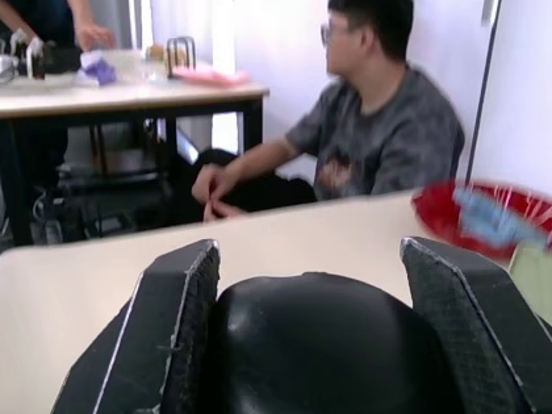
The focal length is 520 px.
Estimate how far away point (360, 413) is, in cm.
6.5
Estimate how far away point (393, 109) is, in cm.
114.8
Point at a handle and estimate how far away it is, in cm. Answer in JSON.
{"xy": [318, 391], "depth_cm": 6.7}
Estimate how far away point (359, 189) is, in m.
1.22
